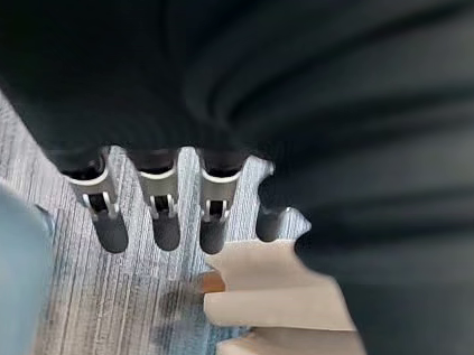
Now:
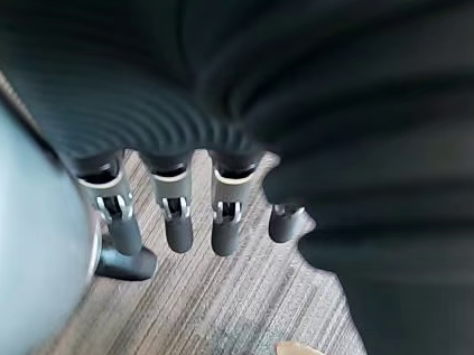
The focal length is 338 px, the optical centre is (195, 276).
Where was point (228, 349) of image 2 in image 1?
[163, 277]
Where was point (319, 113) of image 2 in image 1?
on the gripper
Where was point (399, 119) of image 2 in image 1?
on the gripper
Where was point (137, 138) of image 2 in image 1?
on the gripper
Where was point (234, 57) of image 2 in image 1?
on the gripper
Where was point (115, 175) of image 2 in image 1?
on the gripper
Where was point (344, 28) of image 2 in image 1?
on the gripper
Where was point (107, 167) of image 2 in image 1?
on the gripper
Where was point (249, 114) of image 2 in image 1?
on the gripper
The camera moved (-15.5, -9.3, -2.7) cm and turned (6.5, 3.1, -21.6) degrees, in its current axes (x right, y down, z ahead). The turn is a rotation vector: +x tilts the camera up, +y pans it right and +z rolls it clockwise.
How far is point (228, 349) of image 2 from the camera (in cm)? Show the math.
Match in image 1: (163, 277)
Lens distortion: small
Corrected for the turn = (163, 277) rotated by (-6.5, -3.1, 21.6) degrees = (139, 299)
Parallax in x = 139 − 228 = -89 px
Pixels from centre = 139 − 195 = -56 px
Depth = (focal length × move right − pixels from centre × move ahead) ÷ parallax = (338 × (-15.5) − (-56) × (-2.7)) ÷ (-89) = (-5239 − 151.2) ÷ (-89) = -5390.2 ÷ (-89) = 60.6 cm
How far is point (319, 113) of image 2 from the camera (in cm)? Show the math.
Match in image 1: it moves with the camera, so can't triangulate
Depth ≈ 5.5 cm
